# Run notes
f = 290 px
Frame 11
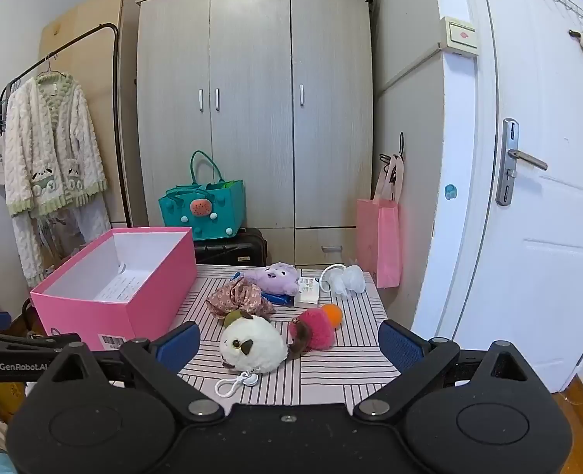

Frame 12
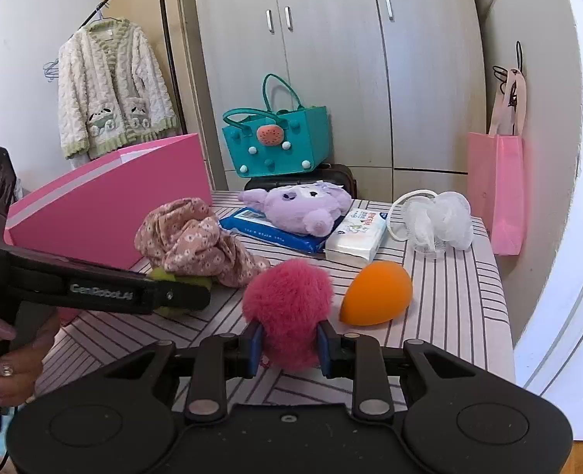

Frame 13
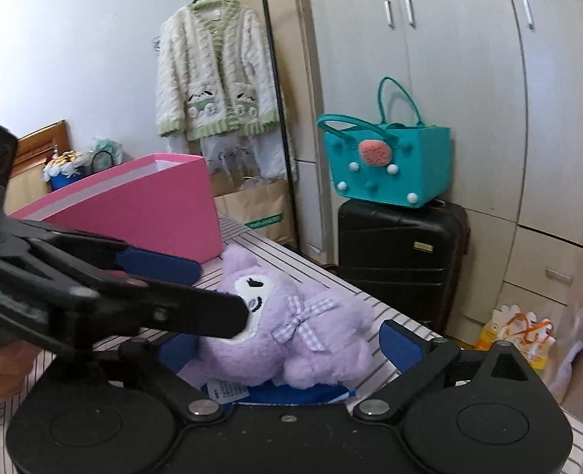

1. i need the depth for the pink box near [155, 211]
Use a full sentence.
The pink box near [155, 211] appears at a camera distance of 25.2cm.
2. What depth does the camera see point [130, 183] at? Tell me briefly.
Point [130, 183] has a depth from the camera of 22.9cm.
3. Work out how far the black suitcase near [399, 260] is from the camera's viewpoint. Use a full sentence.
From the viewpoint of this photo, the black suitcase near [399, 260] is 71.9cm away.
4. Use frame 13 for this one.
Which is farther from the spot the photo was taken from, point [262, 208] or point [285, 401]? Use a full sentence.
Depth comparison of point [262, 208] and point [285, 401]: the farther is point [262, 208].
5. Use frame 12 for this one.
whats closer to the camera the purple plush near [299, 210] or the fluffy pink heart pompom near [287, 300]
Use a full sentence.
Of the purple plush near [299, 210] and the fluffy pink heart pompom near [287, 300], the shallower in depth is the fluffy pink heart pompom.
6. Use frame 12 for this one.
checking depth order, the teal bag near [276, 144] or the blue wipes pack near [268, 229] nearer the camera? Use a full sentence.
Of the teal bag near [276, 144] and the blue wipes pack near [268, 229], the shallower in depth is the blue wipes pack.
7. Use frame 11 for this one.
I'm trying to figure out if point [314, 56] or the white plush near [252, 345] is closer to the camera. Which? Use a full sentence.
Measured from the camera, the closer of point [314, 56] and the white plush near [252, 345] is the white plush near [252, 345].
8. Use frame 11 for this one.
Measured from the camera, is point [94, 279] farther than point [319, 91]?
No
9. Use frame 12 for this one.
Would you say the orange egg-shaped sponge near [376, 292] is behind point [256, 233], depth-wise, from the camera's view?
No
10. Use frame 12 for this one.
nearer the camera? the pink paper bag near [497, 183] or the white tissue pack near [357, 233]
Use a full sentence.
Of the two, the pink paper bag near [497, 183] and the white tissue pack near [357, 233], the one nearest the camera is the white tissue pack.
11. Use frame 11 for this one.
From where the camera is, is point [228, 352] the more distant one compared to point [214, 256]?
No
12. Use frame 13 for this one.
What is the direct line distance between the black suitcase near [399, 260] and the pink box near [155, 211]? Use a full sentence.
The 3D distance between the black suitcase near [399, 260] and the pink box near [155, 211] comes to 62.9cm.
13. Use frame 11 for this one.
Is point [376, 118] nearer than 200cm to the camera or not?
Yes
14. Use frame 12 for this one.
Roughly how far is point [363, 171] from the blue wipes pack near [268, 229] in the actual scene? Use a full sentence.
Taking depth into account, point [363, 171] and the blue wipes pack near [268, 229] are 83.0cm apart.
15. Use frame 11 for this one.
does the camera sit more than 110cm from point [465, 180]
No
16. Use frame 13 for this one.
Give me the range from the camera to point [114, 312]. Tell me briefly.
Point [114, 312] has a depth from the camera of 7.4cm.
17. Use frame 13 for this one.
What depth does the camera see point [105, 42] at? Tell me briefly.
Point [105, 42] appears at a camera distance of 112.2cm.
